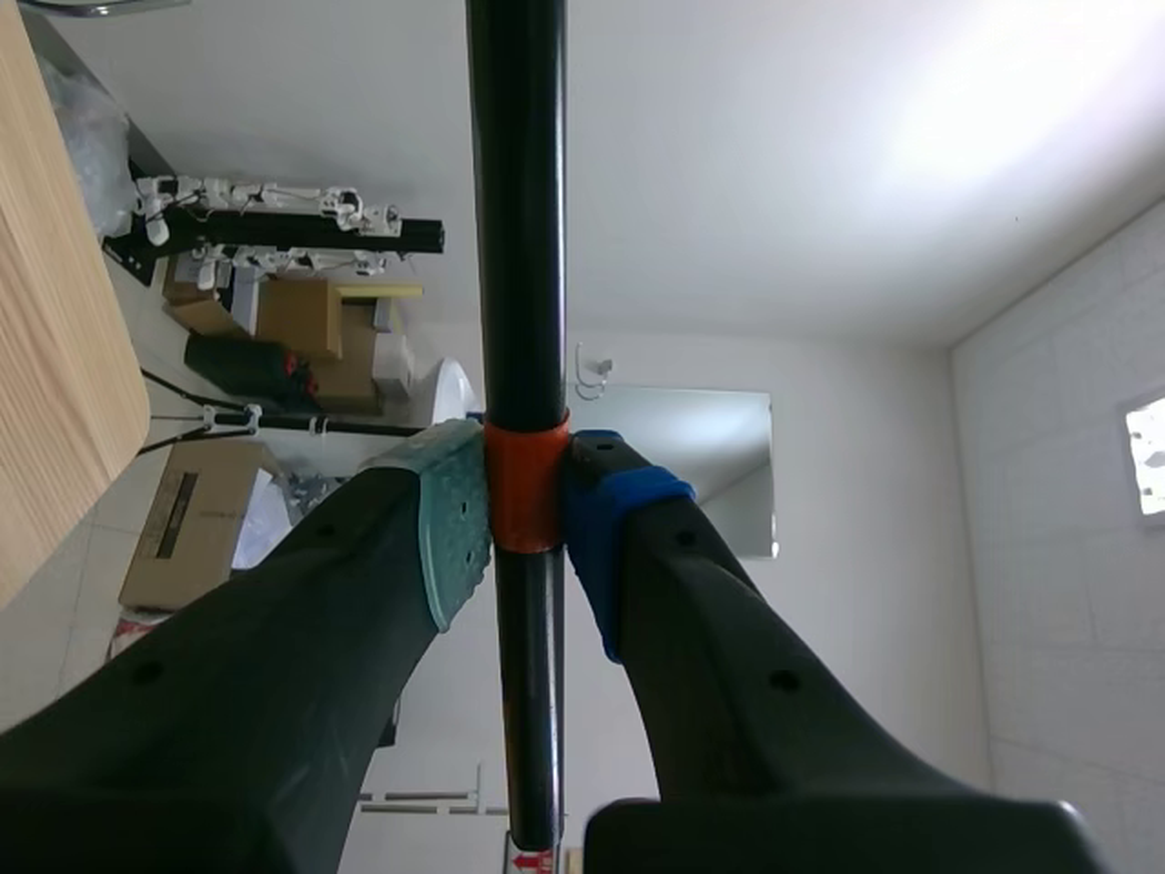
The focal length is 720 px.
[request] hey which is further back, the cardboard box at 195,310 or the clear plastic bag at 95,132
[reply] cardboard box
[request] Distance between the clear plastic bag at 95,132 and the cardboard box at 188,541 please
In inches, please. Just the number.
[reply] 40.9
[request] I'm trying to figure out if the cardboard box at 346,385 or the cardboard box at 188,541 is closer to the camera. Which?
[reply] cardboard box at 188,541
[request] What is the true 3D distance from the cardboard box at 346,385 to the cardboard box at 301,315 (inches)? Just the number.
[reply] 10.2
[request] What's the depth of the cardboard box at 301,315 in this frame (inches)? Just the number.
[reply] 86.4
